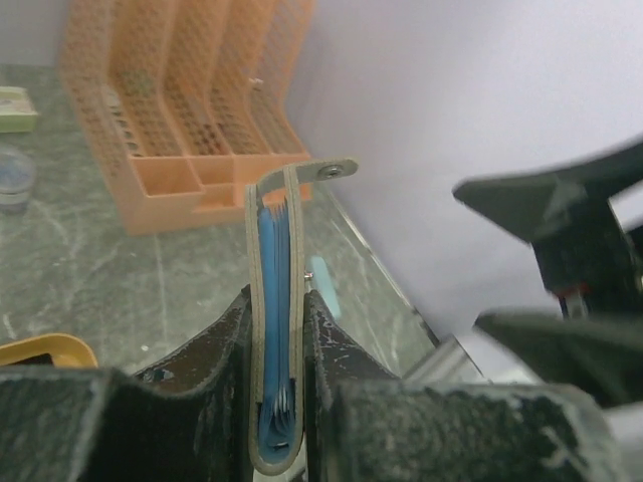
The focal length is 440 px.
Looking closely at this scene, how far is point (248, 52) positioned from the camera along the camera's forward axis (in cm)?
71.6

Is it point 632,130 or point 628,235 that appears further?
point 632,130

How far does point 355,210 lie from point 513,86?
0.383 m

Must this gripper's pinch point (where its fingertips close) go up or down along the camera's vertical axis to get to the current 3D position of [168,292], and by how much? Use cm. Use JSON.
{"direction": "down", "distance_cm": 5.0}

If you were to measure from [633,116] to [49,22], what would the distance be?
83.6cm

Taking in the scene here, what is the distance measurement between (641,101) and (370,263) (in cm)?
48.0

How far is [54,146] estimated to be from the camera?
23.21 inches

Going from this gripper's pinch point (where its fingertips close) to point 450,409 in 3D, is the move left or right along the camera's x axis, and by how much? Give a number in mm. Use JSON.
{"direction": "right", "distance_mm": 22}

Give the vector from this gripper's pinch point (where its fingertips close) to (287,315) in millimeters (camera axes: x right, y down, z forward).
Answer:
(4, 1, -39)

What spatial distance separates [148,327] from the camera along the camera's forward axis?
52.5cm

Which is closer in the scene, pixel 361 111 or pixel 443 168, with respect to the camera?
pixel 443 168

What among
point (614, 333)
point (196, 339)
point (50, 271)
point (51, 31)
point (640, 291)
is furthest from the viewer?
point (51, 31)

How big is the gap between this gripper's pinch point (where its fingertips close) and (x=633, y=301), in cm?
20.2

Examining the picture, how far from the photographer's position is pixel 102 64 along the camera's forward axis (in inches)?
22.01

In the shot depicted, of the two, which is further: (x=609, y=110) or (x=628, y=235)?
(x=609, y=110)

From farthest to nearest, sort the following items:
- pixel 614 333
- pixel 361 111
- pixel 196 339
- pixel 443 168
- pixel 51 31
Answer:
pixel 361 111, pixel 443 168, pixel 51 31, pixel 614 333, pixel 196 339

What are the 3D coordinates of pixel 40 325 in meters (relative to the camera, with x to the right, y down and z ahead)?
(-0.307, 0.093, 0.457)

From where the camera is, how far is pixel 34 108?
60.6 cm

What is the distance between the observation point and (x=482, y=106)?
28.52 inches

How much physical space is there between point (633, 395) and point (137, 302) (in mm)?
502

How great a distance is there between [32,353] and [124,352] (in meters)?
0.093

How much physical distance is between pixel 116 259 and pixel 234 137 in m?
0.334

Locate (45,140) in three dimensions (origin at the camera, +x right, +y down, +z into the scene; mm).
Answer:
(-386, -141, 587)

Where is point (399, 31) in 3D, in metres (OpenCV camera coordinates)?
(0.139, -0.377, 0.784)

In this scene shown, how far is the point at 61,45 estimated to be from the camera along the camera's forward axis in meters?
0.640

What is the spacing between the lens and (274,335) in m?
0.108

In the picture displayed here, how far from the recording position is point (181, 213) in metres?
0.601
